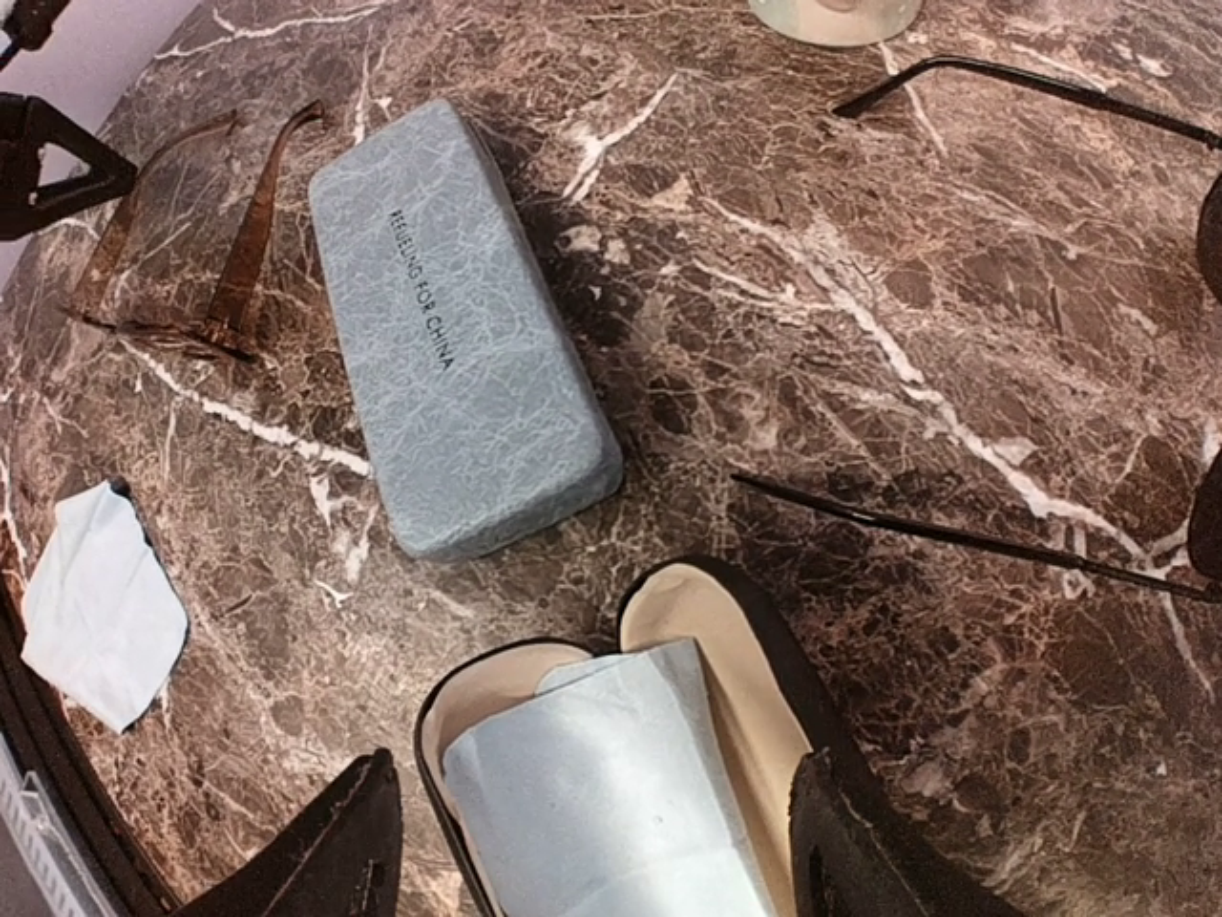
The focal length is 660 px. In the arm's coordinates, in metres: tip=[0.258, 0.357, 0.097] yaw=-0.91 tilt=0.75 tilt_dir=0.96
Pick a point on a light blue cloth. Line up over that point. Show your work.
Light blue cloth: at (592, 793)
Going straight down, the gripper lands at: (667, 730)
Error right in the picture ≈ -0.021 m
Error up in the picture ≈ -0.018 m
Picture right, in the arm's axes = (cos(yaw), sin(yaw)) = (cos(-0.91), sin(-0.91)) = (0.614, -0.790)
Picture up, in the arm's axes = (-sin(yaw), cos(yaw)) = (0.790, 0.614)
Move = error right × picture right + error up × picture up = -0.021 × (0.614, -0.790) + (-0.018) × (0.790, 0.614) = (-0.027, 0.006) m
Goal = tip + move = (0.258, 0.357) + (-0.027, 0.006) = (0.231, 0.363) m
Length of the move = √((-0.027)² + 0.006²) = 0.028 m
Lined up already (within 0.02 m)? 0.028 ≥ 0.02, so no
